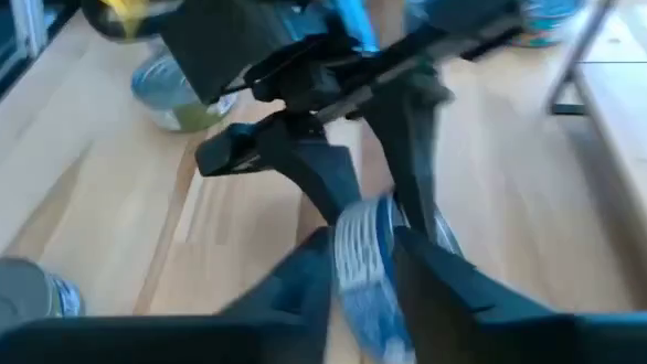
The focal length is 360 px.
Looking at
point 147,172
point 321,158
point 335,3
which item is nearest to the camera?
point 335,3

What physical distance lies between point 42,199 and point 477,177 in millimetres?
333

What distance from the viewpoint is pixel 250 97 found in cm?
33.2

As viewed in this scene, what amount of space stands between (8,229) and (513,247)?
1.169 feet

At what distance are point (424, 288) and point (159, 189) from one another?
250 millimetres

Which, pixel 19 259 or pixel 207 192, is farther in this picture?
pixel 207 192

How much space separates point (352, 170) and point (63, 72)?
35.2 centimetres

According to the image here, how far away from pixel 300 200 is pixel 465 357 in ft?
0.681

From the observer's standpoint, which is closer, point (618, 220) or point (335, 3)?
point (335, 3)

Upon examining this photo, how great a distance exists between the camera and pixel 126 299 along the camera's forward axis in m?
0.230

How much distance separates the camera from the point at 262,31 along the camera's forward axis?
11.5cm

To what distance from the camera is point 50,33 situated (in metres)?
0.425

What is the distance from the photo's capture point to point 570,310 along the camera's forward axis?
0.662 feet

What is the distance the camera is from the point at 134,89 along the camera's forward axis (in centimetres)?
30.0

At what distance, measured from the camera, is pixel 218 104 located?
1.003 ft

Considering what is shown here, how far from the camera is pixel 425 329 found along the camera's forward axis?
78mm

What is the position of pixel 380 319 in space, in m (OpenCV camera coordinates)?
(0.021, 0.050, 0.129)

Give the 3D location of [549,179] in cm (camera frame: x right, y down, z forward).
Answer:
(16.4, -0.2, 25.4)

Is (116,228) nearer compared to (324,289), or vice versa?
(324,289)

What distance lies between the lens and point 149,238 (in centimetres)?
25.4

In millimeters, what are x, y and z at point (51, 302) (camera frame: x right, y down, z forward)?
(-152, 67, 203)

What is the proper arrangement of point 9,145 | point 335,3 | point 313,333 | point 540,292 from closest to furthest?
point 313,333 → point 335,3 → point 540,292 → point 9,145

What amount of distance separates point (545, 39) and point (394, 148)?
281mm
